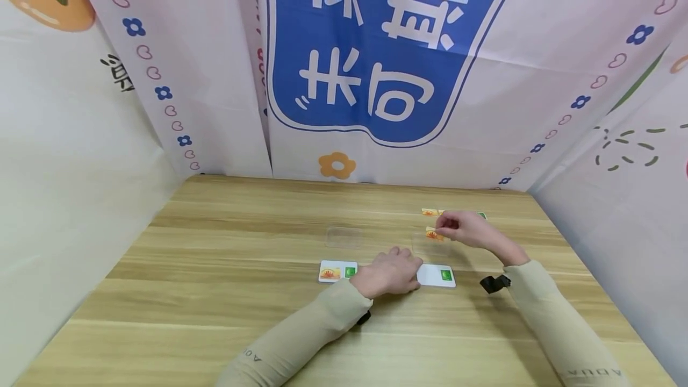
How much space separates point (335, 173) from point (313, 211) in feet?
0.504

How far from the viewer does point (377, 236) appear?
60.8 centimetres

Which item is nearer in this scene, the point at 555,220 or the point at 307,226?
the point at 307,226

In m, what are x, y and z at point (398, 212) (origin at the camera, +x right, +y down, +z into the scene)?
(0.125, 0.054, 0.694)

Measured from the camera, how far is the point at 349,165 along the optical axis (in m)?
0.714

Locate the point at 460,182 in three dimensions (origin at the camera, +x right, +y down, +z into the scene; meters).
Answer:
(0.319, -0.037, 0.762)

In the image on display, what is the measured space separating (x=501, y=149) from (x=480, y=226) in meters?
0.325

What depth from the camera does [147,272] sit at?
0.510 metres

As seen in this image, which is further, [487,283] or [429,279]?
[429,279]

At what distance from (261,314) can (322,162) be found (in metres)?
0.416

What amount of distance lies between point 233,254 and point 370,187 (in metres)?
0.397

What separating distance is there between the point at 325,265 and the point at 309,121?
363 millimetres

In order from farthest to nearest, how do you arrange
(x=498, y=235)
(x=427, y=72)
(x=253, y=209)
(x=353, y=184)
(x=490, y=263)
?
1. (x=353, y=184)
2. (x=253, y=209)
3. (x=490, y=263)
4. (x=427, y=72)
5. (x=498, y=235)

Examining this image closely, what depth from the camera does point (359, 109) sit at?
23.15 inches

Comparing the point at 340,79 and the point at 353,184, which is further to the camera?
the point at 353,184

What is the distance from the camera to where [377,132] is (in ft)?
2.033

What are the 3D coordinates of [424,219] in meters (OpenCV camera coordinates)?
(0.185, 0.073, 0.667)

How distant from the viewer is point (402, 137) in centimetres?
62.0

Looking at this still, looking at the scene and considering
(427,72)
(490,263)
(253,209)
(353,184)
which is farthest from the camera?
(353,184)

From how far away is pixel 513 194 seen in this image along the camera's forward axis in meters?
0.772

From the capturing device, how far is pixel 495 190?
79.3 cm

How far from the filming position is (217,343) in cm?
41.4

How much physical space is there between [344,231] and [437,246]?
0.718 feet
